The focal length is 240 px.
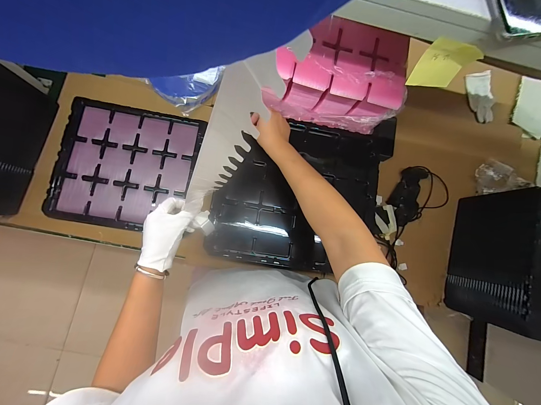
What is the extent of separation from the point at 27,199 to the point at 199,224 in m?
0.545

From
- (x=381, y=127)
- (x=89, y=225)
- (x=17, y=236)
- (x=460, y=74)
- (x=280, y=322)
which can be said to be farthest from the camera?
(x=17, y=236)

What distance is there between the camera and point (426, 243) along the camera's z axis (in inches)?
28.31

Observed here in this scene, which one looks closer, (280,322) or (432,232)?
(280,322)

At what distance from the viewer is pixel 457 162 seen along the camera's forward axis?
80.1cm

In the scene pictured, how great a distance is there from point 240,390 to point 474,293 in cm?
85.1

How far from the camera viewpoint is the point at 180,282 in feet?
2.606

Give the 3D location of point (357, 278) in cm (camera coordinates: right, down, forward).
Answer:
(10.9, 9.5, 29.9)

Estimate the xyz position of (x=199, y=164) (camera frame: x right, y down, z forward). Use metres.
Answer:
(-0.203, -0.111, 0.685)

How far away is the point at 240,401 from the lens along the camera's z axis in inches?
8.30

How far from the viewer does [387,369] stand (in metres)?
0.217

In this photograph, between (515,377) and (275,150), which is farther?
(515,377)

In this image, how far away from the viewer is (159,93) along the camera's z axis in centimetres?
67.2

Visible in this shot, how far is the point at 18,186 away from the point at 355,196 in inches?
40.69

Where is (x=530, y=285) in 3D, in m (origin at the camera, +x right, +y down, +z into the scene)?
(0.549, 0.175, 0.501)

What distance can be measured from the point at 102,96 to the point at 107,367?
663mm

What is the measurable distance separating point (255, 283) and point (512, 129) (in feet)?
3.132

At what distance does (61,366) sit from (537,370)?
87.84 inches

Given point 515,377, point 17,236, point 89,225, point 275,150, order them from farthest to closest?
point 17,236 → point 515,377 → point 89,225 → point 275,150

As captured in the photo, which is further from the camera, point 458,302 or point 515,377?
point 515,377

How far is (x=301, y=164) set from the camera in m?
0.434

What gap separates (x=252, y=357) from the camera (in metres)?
0.247

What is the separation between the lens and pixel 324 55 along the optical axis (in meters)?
0.490
